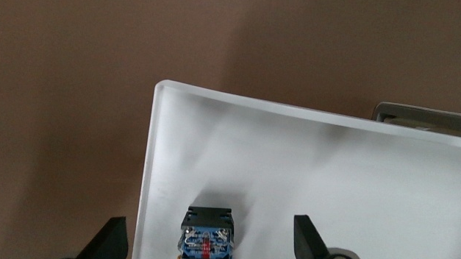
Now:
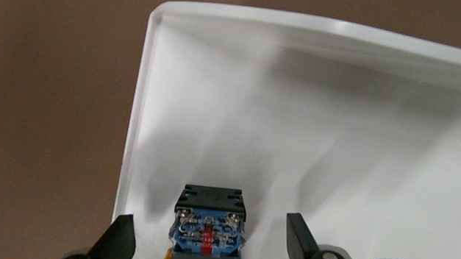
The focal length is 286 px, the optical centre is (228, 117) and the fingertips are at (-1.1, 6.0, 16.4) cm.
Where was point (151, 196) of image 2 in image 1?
[163, 218]
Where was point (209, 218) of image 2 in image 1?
[206, 233]
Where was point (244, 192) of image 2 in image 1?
[233, 210]
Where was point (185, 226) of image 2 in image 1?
[189, 240]
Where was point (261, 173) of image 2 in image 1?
[245, 196]
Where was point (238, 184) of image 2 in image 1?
[228, 205]
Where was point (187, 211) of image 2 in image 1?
[190, 228]
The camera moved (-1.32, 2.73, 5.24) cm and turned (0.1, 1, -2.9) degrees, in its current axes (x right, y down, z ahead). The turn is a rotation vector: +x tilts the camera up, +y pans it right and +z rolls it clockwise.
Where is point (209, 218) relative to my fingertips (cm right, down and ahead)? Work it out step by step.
In image 1: (206, 233)
Lens distortion: small
Corrected for the turn = (206, 233) rotated by (-0.1, -1, 2.9) degrees = (195, 232)
Shift in x = 195 - 209 = -14 px
Pixels from centre = 195 - 228 = -33 px
Depth = (focal length * move right - pixels from centre * move ahead) / shift = (286 * (-1.32) - (-33) * 5.24) / (-14) = (-377.52 - (-172.92)) / (-14) = -204.6 / (-14) = 14.6 cm
Right of the camera = (x - centre x) * depth / focal length = (209 - 228) * 14.6 / 286 = -1.0 cm
Down from the camera = (y - centre y) * depth / focal length = (218 - 117) * 14.6 / 286 = 5.2 cm
From the fingertips = (right, down, depth) - fingertips = (-1.0, 5.2, 14.6) - (-1.1, 6.0, 16.4) = (0.1, -0.8, -1.8) cm
Is that point where the fingertips would close? yes
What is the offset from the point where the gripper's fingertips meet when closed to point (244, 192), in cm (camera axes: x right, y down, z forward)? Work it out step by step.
In image 1: (233, 210)
Lens distortion: small
Corrected for the turn = (233, 210) rotated by (-0.1, -1, 2.9) degrees = (223, 211)
Shift in x = 223 - 244 = -21 px
Pixels from centre = 223 - 228 = -5 px
Depth = (focal length * move right - pixels from centre * move ahead) / shift = (286 * (-1.32) - (-5) * 5.24) / (-21) = (-377.52 - (-26.2)) / (-21) = -351.32 / (-21) = 16.7 cm
Right of the camera = (x - centre x) * depth / focal length = (244 - 228) * 16.7 / 286 = 0.9 cm
Down from the camera = (y - centre y) * depth / focal length = (192 - 117) * 16.7 / 286 = 4.4 cm
From the fingertips = (right, down, depth) - fingertips = (0.9, 4.4, 16.7) - (-1.1, 6.0, 16.4) = (2.0, -1.6, 0.3) cm
Is that point where the fingertips would close? maybe
